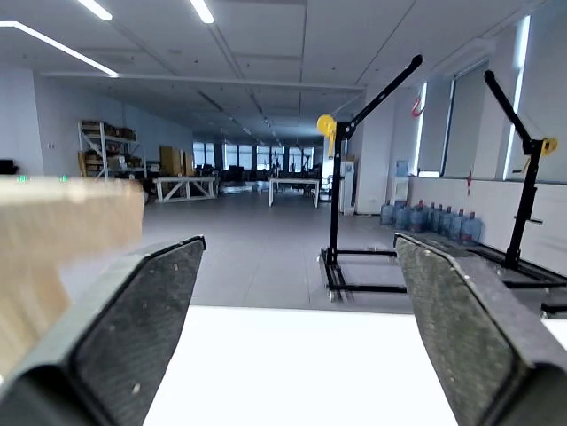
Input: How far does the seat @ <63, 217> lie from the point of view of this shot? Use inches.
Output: It's roughly 6.4 in from the lens.
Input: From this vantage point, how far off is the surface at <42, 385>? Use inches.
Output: Somewhere near 1.9 in.
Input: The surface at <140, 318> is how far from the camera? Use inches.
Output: Roughly 2.7 in from the viewpoint.
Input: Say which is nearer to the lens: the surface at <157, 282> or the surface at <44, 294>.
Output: The surface at <157, 282> is nearer.
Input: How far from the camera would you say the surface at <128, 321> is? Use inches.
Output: 2.5 in.
